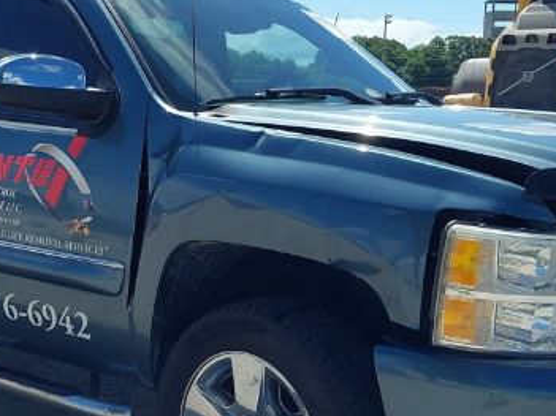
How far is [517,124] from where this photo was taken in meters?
3.70

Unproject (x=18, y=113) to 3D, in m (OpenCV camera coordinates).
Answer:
(-0.97, -0.35, 4.03)

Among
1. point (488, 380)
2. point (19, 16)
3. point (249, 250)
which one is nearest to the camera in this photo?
point (488, 380)

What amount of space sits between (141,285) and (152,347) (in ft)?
0.75

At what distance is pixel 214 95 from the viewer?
3.86 m

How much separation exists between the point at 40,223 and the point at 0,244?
0.77 feet

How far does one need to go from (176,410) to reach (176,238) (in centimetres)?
56

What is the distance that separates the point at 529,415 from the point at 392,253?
0.55 m

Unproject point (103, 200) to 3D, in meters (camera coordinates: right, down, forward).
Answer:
(-0.60, -0.03, 3.71)

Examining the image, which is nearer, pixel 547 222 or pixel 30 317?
pixel 547 222

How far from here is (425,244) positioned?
2.94 metres

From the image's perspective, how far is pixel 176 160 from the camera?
3543mm

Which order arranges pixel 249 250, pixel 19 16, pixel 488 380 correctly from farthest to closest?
pixel 19 16 > pixel 249 250 > pixel 488 380

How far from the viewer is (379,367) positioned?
2994 mm

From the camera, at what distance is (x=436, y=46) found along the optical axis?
48.9m

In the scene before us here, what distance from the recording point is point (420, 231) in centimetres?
295

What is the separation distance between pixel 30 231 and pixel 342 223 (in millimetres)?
1364

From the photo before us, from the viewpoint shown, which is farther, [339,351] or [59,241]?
[59,241]

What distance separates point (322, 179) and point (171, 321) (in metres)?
0.87

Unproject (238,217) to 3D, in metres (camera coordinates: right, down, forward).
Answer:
(-0.12, 0.03, 3.32)

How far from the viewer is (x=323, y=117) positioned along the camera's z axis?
141 inches

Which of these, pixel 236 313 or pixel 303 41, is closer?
pixel 236 313

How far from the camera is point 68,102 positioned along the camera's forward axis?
3.64 metres
